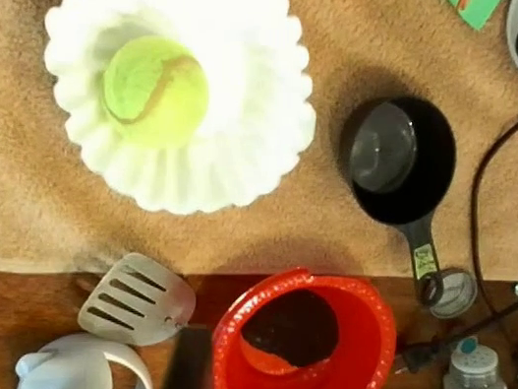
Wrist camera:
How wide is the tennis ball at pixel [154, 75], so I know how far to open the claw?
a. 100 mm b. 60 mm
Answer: b. 60 mm
